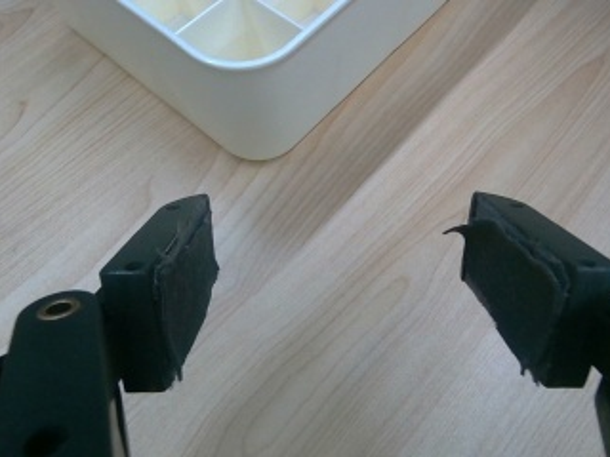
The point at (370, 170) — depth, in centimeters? Maybe 21.8 cm.
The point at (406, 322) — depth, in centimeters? Maybe 18.7 cm.
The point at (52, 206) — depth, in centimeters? Maybe 21.3 cm.
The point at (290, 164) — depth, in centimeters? Maybe 22.0 cm.
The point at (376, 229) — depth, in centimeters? Maybe 20.5 cm.
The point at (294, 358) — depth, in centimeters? Maybe 18.2 cm.
